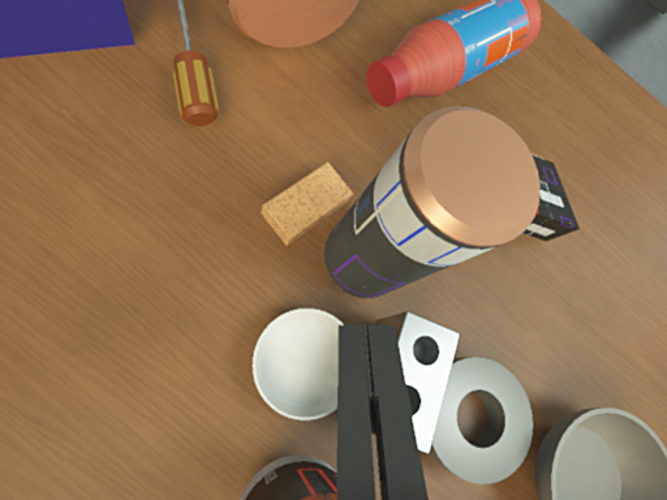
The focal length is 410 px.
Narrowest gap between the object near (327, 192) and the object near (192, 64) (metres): 0.06
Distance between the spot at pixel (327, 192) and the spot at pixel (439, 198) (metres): 0.13
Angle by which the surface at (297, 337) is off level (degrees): 0
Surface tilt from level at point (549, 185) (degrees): 25
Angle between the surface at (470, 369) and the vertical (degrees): 90
